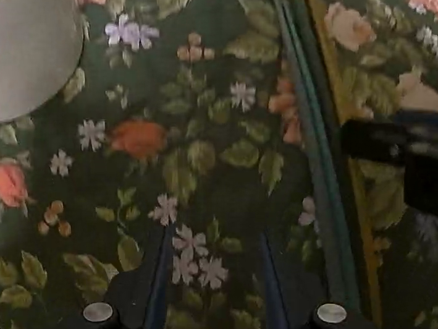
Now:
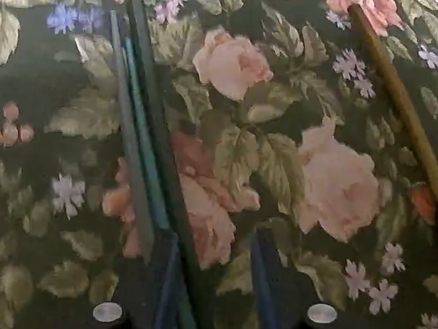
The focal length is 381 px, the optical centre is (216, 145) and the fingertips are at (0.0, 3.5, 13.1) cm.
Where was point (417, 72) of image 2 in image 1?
out of view
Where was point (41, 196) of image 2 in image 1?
[222, 95]
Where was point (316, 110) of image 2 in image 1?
[407, 62]
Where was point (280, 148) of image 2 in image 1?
[384, 84]
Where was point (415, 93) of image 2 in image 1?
out of view
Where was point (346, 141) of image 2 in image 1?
[429, 85]
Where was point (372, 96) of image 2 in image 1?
out of view
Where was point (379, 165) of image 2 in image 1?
out of view
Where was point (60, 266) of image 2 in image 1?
[237, 144]
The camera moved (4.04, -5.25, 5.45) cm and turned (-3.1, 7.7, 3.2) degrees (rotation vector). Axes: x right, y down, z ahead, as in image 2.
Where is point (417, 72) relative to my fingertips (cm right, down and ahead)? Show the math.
Same point in image 1: out of view, so can't triangulate
Depth by eye ≈ 19.2 cm
Right of the camera ≈ 11.4 cm
Down from the camera ≈ -4.2 cm
Offset = (right, down, depth) − fingertips = (11.4, -4.2, 19.2) − (0.0, 3.5, 13.1) = (11.4, -7.7, 6.1) cm
Would the fingertips close on that exact spot? no
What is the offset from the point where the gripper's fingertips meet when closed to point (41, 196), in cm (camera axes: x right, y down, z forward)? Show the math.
Same point in image 1: (222, 95)
Lens distortion: too large to triangulate
Depth by eye ≈ 12.8 cm
Right of the camera ≈ -6.4 cm
Down from the camera ≈ 1.8 cm
Offset = (right, down, depth) − fingertips = (-6.4, 1.8, 12.8) − (0.0, 3.5, 13.1) = (-6.4, -1.7, -0.3) cm
Would the fingertips close on that exact spot? no
